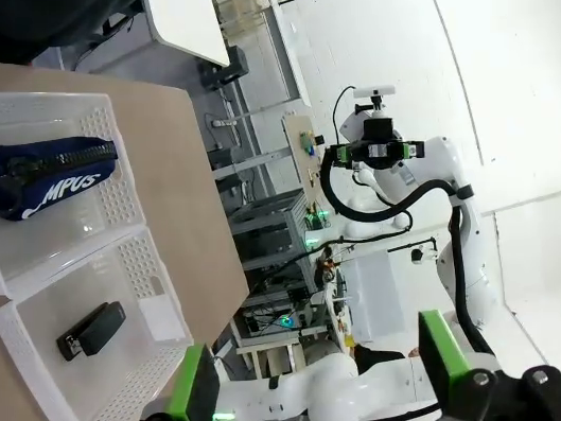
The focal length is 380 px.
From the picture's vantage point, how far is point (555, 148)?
10.448 ft

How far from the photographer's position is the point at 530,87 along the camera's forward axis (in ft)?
10.299

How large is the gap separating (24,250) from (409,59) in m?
3.720

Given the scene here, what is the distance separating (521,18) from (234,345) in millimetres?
4030

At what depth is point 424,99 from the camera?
3461mm

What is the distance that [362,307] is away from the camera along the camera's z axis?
2302mm

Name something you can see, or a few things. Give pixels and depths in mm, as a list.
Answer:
- black stapler (91, 329): 445 mm
- navy pouch (46, 175): 380 mm

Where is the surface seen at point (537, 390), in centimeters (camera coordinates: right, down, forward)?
(7.0, 4.9, 8.0)

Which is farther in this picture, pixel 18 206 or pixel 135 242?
pixel 135 242

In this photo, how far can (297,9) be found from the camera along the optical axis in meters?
3.587

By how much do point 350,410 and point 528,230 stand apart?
3591 mm

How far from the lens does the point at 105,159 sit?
0.484 metres

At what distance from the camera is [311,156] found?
2.544 metres

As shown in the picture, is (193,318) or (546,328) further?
(546,328)

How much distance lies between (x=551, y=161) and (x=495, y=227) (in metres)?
0.931

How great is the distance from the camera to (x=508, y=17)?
3.055m

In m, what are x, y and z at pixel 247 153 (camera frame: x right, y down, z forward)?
(-0.328, -0.571, 3.792)

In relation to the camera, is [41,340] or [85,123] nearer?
[41,340]
